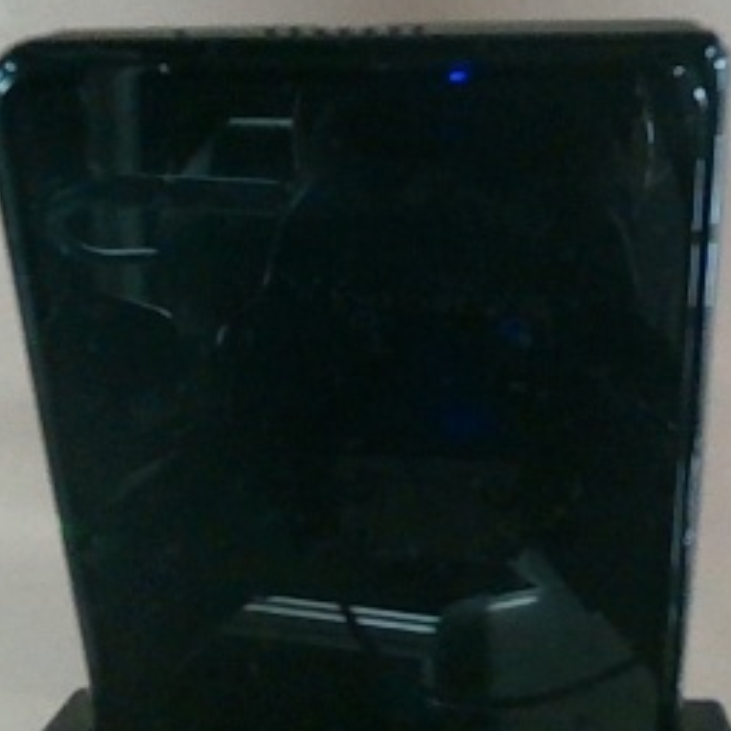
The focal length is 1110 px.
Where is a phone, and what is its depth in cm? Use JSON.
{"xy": [368, 288], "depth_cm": 10.8}
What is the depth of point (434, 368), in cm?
11.1
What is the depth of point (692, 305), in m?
0.109
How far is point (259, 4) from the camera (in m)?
0.198
